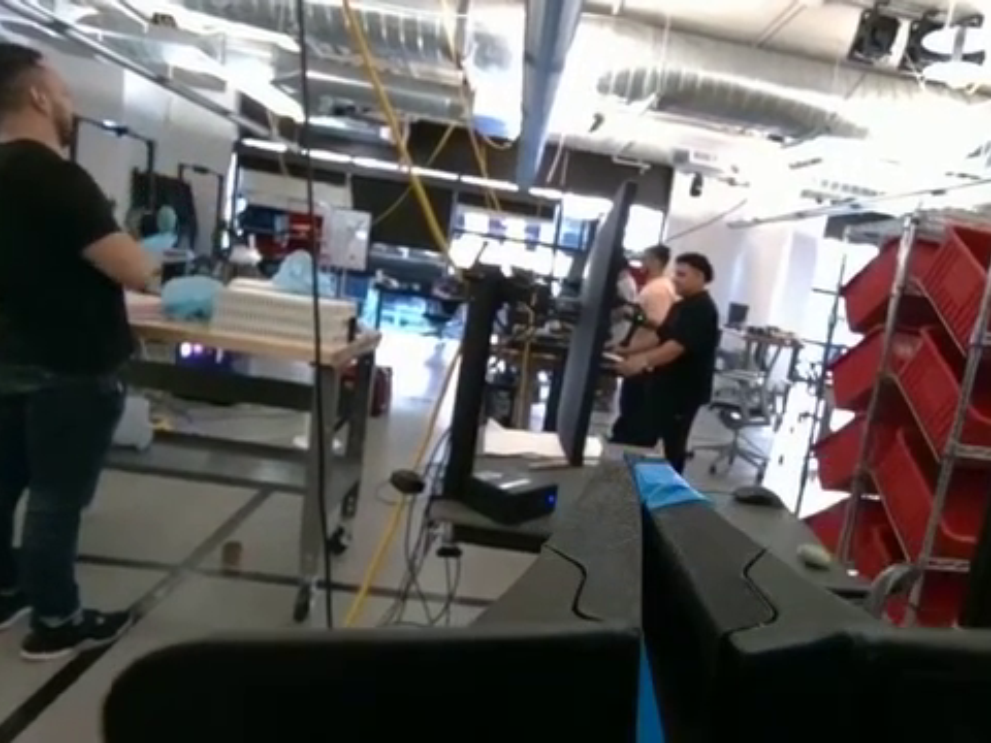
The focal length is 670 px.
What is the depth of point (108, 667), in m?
2.06
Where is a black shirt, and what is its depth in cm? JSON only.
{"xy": [38, 351], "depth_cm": 186.1}
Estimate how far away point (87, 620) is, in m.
2.17
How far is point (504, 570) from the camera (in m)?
3.12
